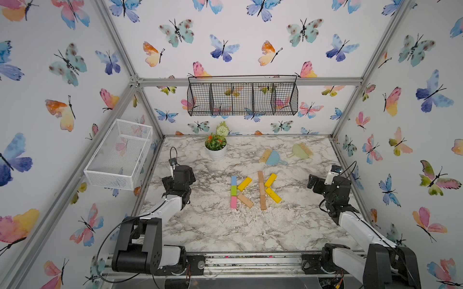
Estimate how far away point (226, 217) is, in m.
0.89
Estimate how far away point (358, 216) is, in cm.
57.8
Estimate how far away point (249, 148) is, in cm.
117.0
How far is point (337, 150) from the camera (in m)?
1.22
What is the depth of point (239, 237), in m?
0.83
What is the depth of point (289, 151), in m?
1.15
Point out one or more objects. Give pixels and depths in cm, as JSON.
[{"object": "white pot with plant", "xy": [215, 143], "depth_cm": 97.5}]
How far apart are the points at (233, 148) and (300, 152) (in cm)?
42.3
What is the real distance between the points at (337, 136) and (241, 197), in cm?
79.8
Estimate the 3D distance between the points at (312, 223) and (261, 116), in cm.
67.9
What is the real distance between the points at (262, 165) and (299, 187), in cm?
24.1
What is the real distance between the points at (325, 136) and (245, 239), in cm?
85.3
